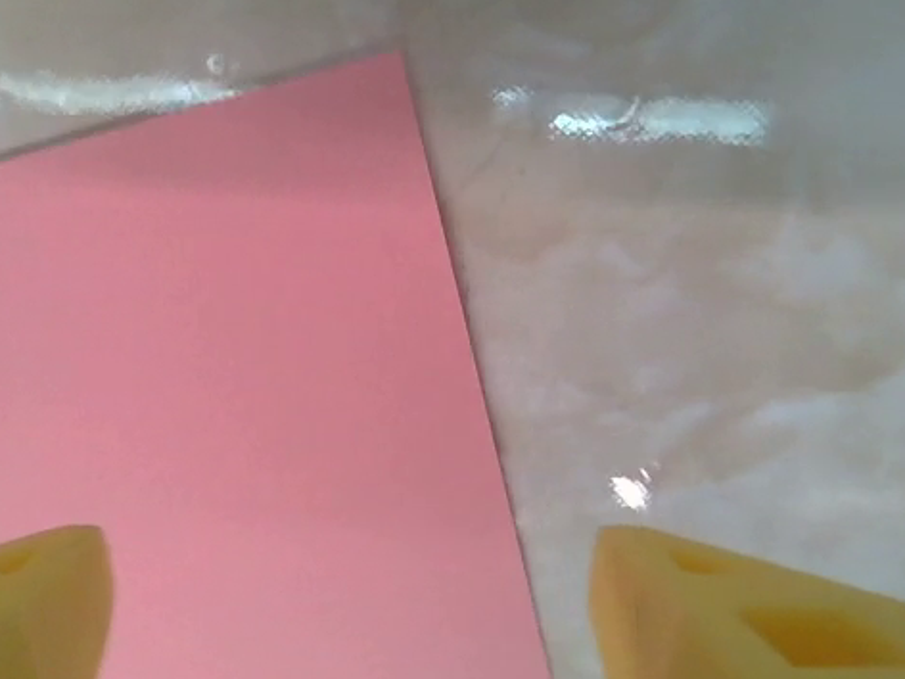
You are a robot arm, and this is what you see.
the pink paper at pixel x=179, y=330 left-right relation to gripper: Left
